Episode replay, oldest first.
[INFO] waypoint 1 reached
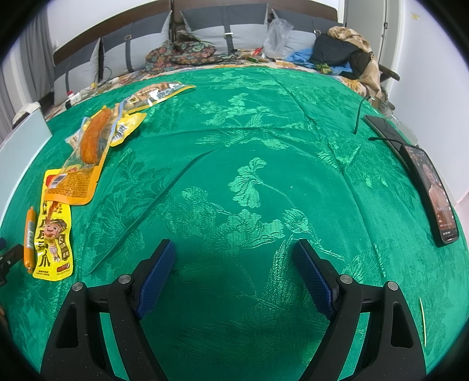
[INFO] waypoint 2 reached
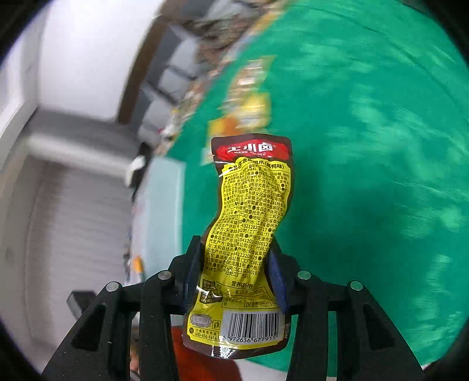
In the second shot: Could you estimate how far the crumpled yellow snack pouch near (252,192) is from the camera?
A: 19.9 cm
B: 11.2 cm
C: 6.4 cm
B
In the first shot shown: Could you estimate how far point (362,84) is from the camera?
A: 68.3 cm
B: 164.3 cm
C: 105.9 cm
A
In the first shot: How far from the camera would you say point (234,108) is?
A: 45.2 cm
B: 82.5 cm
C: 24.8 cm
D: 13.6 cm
C
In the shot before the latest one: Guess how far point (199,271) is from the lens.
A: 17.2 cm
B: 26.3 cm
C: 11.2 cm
C
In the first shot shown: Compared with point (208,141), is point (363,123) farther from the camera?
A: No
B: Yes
B
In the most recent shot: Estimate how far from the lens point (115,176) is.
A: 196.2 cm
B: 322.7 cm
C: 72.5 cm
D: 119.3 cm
A
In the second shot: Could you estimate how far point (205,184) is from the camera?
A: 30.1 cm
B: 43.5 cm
B
